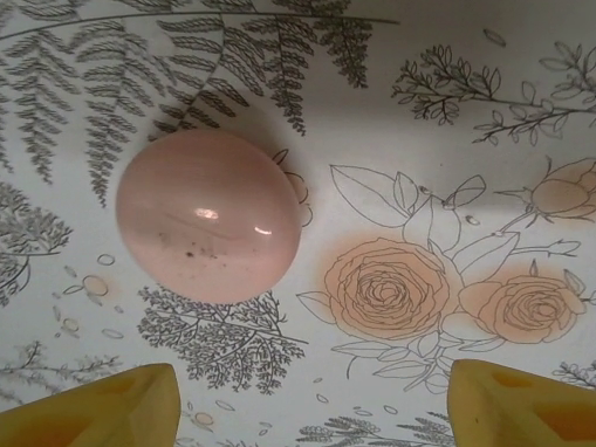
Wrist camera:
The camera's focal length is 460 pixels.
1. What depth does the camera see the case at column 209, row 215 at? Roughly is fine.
111 mm
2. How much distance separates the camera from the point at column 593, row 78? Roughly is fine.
98 mm
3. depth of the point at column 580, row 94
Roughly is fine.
100 mm
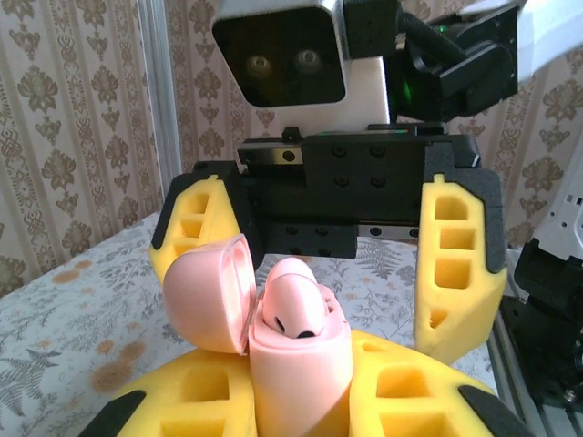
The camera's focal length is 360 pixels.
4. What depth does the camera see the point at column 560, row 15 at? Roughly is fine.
243 mm
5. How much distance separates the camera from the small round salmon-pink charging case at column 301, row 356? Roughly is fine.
60 mm
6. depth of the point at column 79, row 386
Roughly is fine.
400 mm
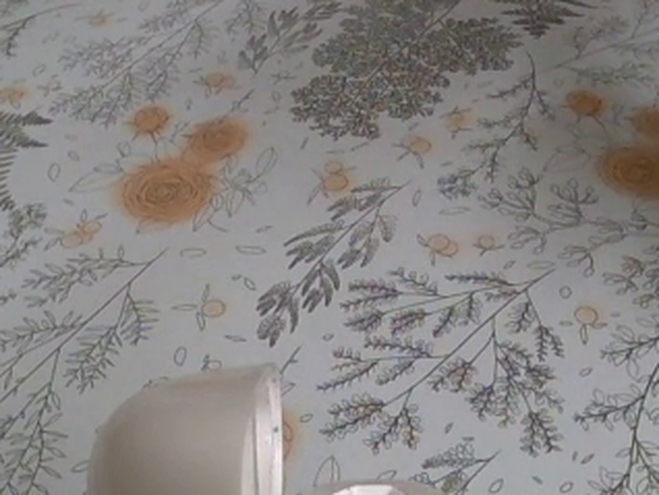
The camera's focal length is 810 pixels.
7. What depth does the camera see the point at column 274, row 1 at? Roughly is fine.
499 mm
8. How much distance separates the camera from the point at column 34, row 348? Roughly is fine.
315 mm
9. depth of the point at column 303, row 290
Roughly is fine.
331 mm
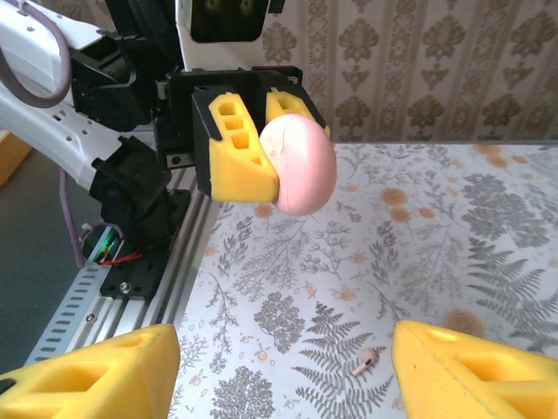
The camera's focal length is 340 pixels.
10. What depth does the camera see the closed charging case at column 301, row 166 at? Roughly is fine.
148 mm
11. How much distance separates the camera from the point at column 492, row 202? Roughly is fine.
504 mm
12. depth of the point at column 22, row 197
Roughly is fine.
585 mm
